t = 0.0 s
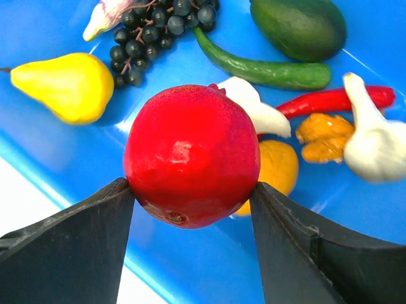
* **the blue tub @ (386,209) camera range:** 23.6 cm
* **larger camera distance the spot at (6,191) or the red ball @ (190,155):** The spot at (6,191)
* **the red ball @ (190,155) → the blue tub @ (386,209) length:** 20.8 cm
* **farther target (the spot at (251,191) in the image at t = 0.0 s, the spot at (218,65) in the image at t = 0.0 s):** The spot at (218,65) in the image at t = 0.0 s
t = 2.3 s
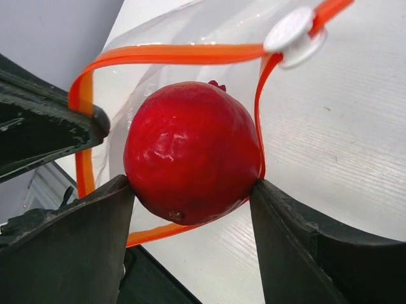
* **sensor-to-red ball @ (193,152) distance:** 11.7 cm
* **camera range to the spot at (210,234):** 38.6 cm
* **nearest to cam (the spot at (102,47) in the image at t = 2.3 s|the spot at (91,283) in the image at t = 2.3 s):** The spot at (91,283) in the image at t = 2.3 s
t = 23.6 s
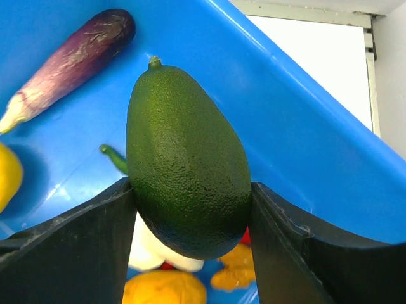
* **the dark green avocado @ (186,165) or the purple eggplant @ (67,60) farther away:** The purple eggplant
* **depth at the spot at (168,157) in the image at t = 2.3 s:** 11.7 cm
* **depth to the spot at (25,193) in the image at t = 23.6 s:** 27.4 cm
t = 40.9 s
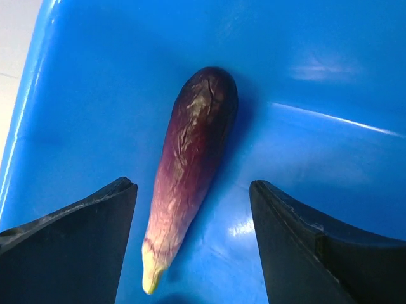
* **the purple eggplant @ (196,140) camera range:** 17.5 cm
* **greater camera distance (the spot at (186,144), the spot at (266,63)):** The spot at (186,144)
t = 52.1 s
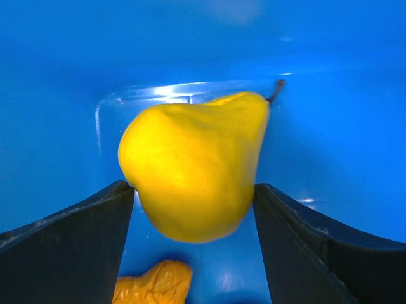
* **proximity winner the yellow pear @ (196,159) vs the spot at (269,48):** The yellow pear @ (196,159)
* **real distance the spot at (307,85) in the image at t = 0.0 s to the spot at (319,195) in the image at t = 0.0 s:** 11.9 cm
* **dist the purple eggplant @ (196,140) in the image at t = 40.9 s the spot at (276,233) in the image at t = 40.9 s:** 8.6 cm
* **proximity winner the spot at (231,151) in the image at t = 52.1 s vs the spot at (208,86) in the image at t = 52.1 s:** The spot at (231,151) in the image at t = 52.1 s
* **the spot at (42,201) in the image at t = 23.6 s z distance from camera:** 27.7 cm
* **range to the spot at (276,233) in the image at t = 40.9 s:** 10.4 cm
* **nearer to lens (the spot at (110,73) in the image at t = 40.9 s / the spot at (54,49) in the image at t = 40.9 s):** The spot at (54,49) in the image at t = 40.9 s
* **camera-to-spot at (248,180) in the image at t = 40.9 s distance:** 19.6 cm
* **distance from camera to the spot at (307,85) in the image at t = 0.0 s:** 27.3 cm
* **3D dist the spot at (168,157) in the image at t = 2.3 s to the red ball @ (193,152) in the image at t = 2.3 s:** 1.1 cm
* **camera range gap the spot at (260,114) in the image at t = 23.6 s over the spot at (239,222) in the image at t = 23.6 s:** 14.6 cm
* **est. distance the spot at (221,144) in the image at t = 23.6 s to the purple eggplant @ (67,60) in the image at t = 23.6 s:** 22.0 cm
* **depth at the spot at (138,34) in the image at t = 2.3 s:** 55.7 cm
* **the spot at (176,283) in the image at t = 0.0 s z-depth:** 19.9 cm
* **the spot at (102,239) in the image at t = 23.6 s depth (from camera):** 9.1 cm
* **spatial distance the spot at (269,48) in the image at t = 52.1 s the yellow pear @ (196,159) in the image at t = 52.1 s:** 7.4 cm
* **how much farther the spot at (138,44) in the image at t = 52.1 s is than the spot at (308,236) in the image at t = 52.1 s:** 4.5 cm
